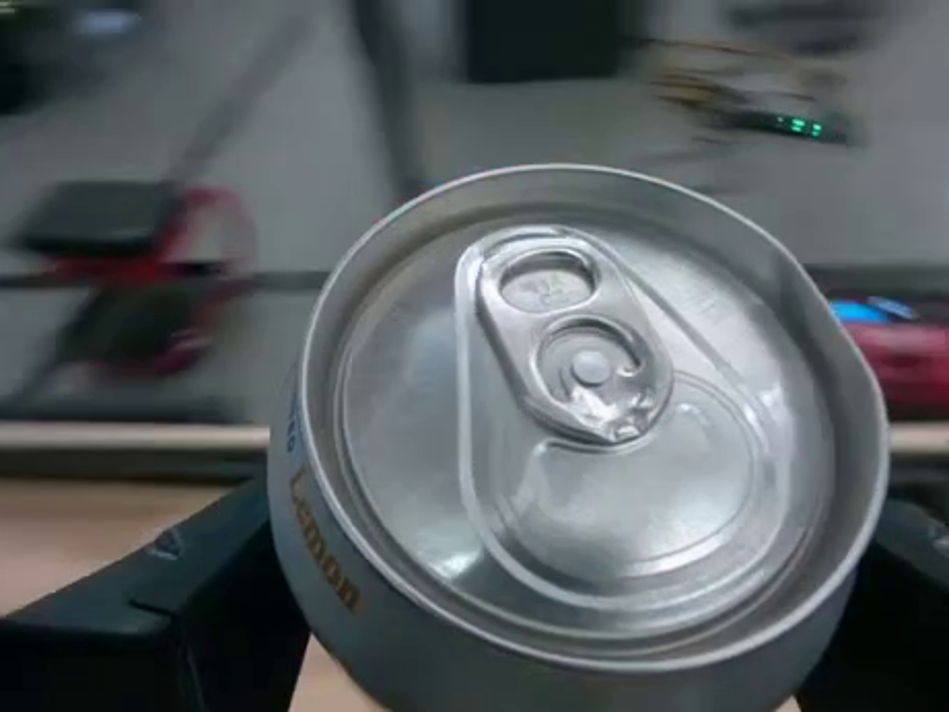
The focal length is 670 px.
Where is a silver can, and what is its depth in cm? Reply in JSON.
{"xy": [577, 484], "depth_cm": 6.1}
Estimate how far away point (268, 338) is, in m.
1.701
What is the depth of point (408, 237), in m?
0.071
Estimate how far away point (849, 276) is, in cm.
167.4
